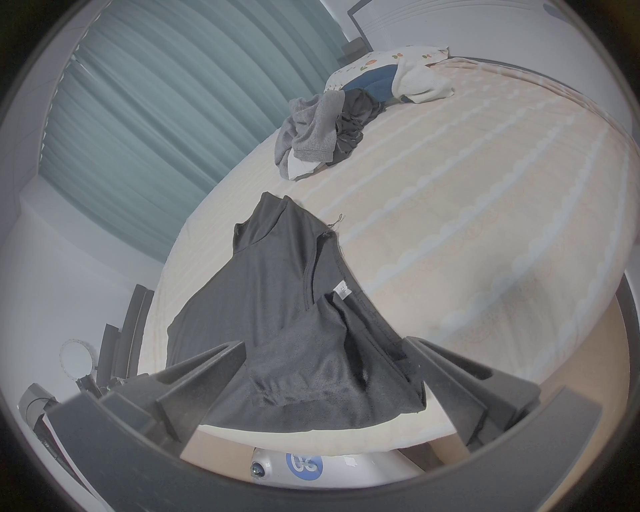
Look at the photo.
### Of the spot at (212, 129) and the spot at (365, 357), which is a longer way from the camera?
The spot at (212, 129)

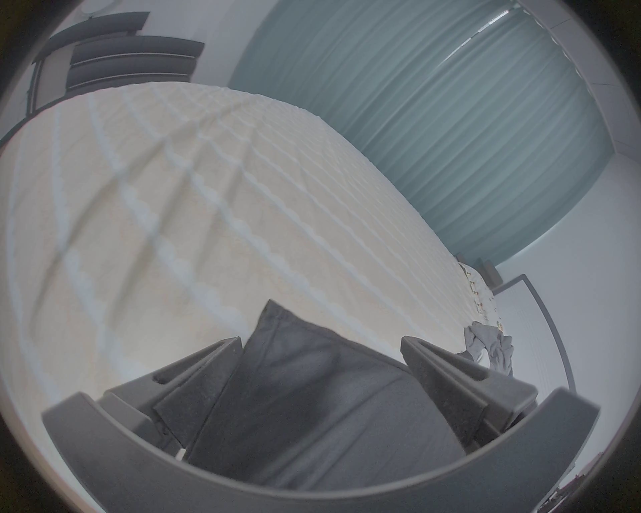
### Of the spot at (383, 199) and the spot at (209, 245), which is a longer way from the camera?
The spot at (383, 199)

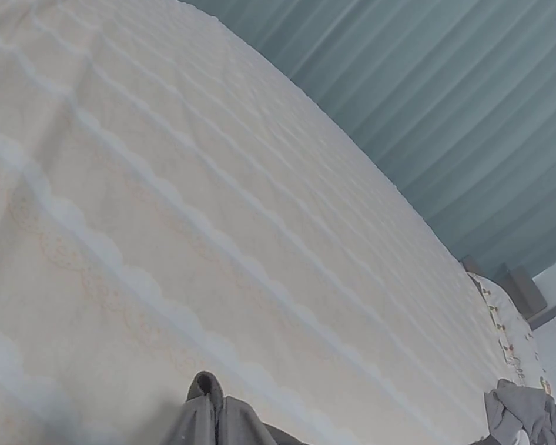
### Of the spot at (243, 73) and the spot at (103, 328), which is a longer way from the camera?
The spot at (243, 73)

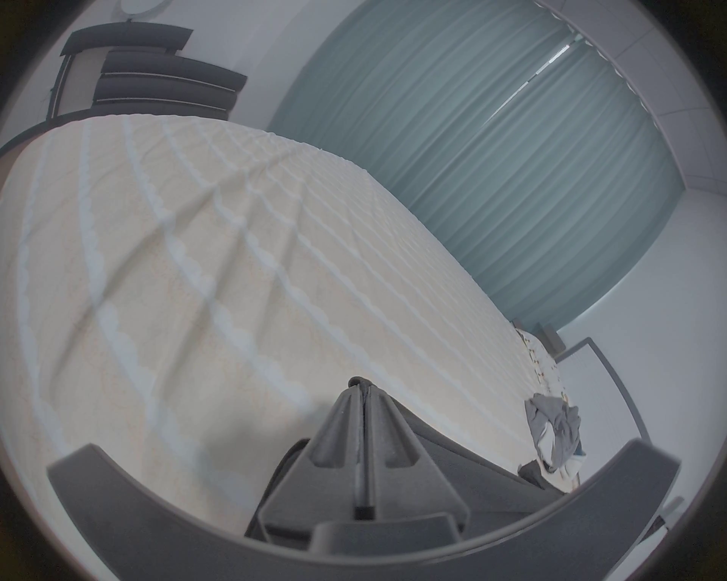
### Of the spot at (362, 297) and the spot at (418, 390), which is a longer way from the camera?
The spot at (362, 297)

